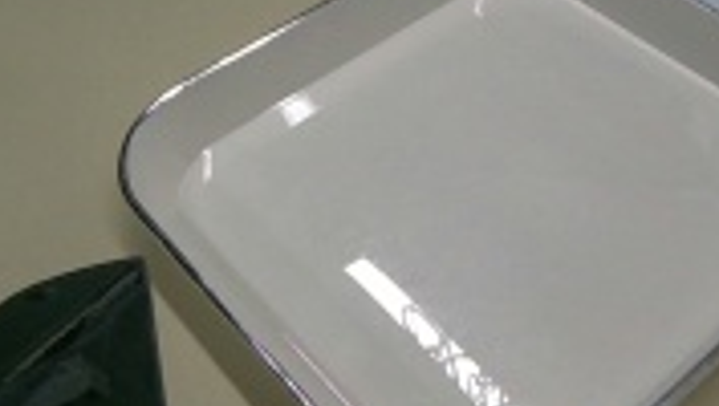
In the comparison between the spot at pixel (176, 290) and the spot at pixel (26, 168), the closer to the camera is the spot at pixel (176, 290).
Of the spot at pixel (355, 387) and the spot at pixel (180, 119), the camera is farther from the spot at pixel (180, 119).
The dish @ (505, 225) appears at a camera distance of 0.220 m.
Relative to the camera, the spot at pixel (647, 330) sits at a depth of 0.193 m.
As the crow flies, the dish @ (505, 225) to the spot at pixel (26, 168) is 0.137 m.
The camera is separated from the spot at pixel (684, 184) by 0.217 m.
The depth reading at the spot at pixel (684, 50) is 0.242 m.
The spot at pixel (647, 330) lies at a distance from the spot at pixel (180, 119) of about 0.138 m.
